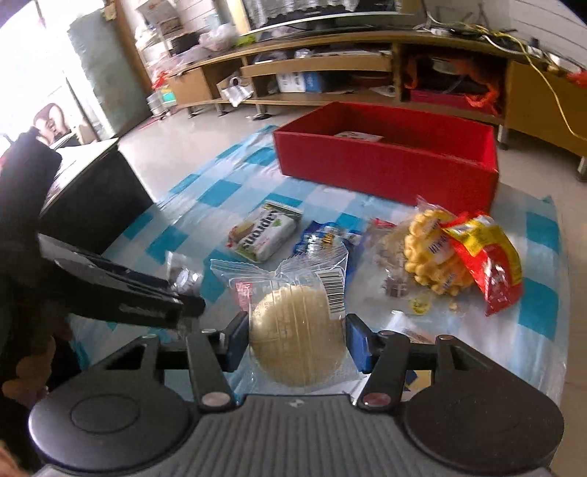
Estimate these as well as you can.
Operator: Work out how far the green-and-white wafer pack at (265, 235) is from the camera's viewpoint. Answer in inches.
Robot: Depth: 11.6 inches.
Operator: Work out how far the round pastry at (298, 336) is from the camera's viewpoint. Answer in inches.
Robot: Depth: 4.9 inches.
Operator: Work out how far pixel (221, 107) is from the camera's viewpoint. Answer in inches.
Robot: Depth: 58.3 inches.
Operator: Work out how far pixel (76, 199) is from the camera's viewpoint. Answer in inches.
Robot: Depth: 13.2 inches.
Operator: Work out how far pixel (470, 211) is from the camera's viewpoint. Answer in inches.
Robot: Depth: 9.8 inches.
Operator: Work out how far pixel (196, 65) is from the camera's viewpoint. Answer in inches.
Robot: Depth: 48.0 inches.
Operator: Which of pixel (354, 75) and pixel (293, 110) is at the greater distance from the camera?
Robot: Pixel (293, 110) is further away.
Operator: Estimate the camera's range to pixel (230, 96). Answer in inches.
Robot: That's 49.0 inches.
